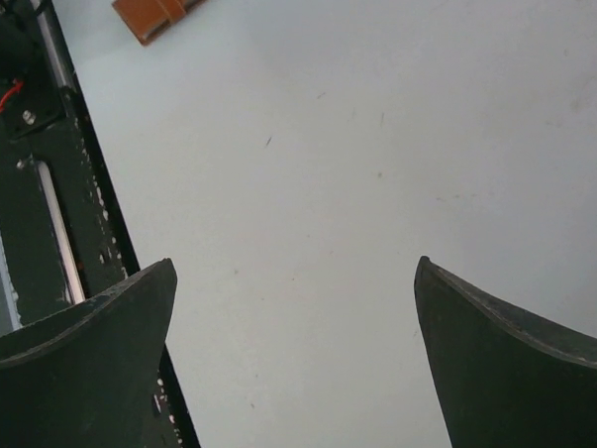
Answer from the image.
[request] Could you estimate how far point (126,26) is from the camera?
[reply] 0.503 metres.
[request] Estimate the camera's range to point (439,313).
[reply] 0.125 metres.
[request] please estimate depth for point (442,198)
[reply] 0.386 metres.
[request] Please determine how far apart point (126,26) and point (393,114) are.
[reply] 0.336 metres.
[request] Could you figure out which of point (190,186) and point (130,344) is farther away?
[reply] Point (190,186).
